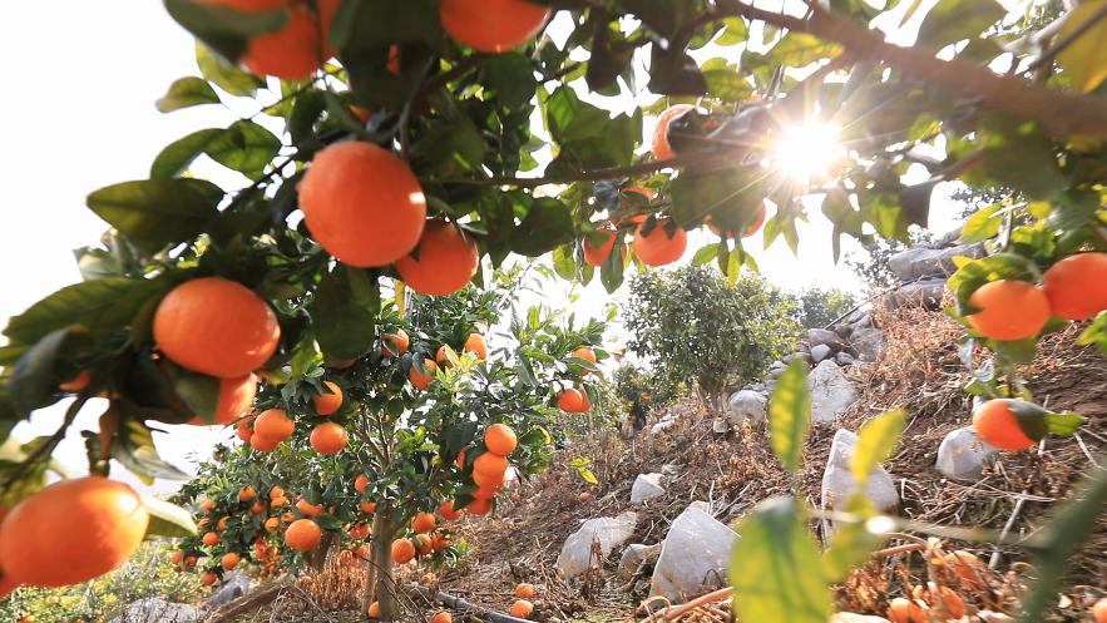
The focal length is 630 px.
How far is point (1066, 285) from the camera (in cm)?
52.4
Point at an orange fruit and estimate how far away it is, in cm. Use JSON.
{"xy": [362, 204], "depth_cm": 38.1}
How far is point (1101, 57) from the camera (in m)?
0.413
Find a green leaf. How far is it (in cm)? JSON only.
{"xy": [158, 209], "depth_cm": 40.7}
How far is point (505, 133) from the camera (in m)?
0.458
